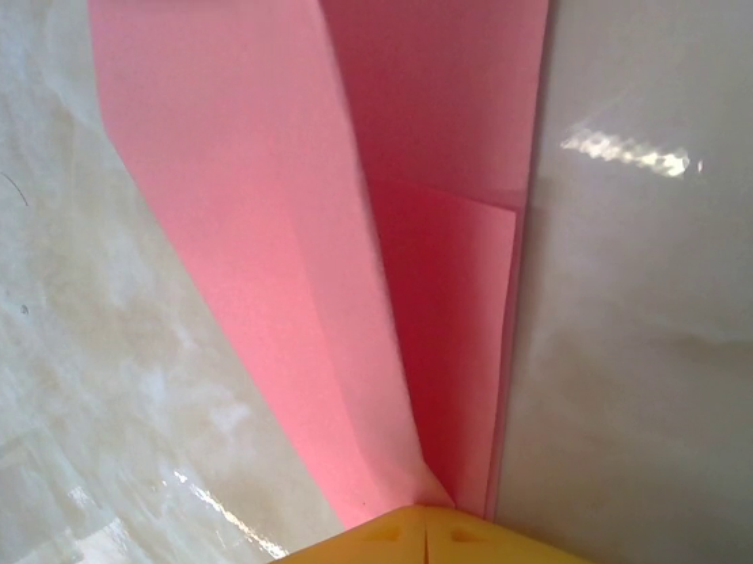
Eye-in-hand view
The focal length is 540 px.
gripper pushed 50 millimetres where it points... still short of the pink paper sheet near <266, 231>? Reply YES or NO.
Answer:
NO
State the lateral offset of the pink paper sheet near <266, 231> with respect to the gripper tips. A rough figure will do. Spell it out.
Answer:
twenty-eight millimetres to the left
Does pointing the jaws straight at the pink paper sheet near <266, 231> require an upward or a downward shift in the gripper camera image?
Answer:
up
